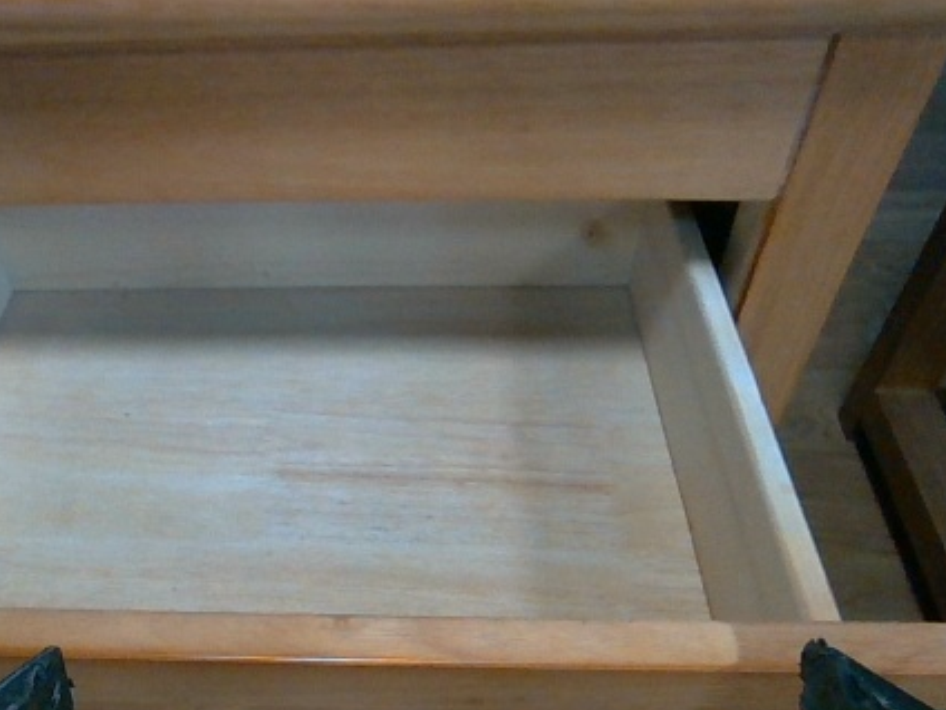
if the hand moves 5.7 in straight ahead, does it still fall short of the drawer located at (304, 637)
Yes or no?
No.
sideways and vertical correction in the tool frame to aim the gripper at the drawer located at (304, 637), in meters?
It's 0.02 m left and 0.07 m down.
